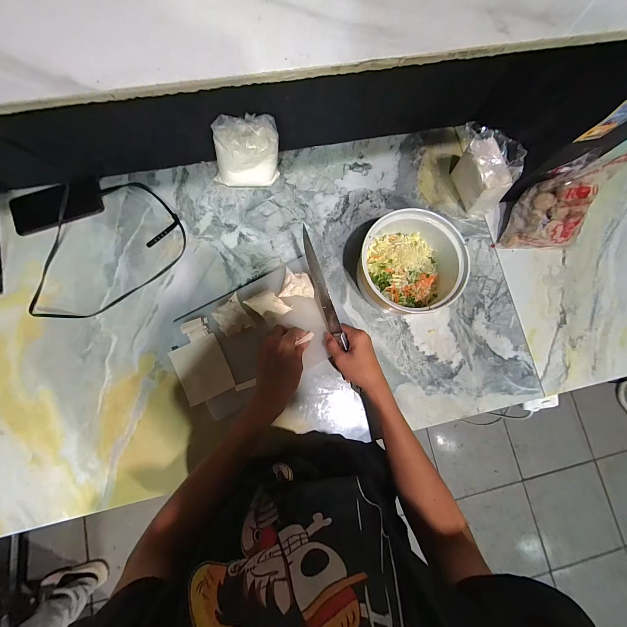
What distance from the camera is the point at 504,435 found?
4.256 feet

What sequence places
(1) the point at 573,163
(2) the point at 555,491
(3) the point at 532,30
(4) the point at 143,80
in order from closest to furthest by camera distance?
(4) the point at 143,80, (3) the point at 532,30, (1) the point at 573,163, (2) the point at 555,491

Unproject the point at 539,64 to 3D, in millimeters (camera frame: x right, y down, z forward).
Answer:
(347, -381, 422)

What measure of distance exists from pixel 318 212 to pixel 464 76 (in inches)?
13.46

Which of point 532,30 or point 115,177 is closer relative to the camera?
point 532,30

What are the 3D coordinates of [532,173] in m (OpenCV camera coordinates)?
(0.385, -0.246, 0.485)

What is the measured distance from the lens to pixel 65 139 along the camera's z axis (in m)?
0.440

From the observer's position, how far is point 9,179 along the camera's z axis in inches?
20.33

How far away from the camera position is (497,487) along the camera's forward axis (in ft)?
4.123

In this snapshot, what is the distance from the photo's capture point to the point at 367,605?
21.4cm

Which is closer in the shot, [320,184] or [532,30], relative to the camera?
[532,30]

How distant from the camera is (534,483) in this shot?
1265 millimetres

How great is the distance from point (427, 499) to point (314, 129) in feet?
2.154

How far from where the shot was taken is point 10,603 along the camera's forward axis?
0.986 m

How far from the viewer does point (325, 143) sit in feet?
1.877

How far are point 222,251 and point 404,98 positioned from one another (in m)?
0.456

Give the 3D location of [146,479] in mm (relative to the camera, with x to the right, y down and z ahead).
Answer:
(-279, 278, 461)

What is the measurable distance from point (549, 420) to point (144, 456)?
1.653 metres

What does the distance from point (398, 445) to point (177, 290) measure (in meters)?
0.462

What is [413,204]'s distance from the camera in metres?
0.567

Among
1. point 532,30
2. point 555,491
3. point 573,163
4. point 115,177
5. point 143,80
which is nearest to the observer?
point 143,80

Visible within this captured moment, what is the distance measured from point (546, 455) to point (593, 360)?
43.18 inches

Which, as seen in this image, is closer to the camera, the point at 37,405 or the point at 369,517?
the point at 369,517
